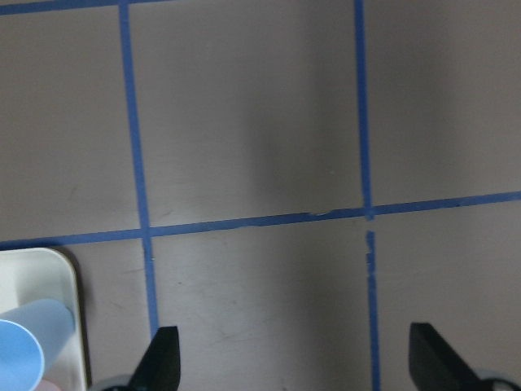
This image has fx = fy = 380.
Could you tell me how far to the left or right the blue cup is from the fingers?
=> 21.6 cm left
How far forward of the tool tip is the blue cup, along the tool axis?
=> 16.7 cm
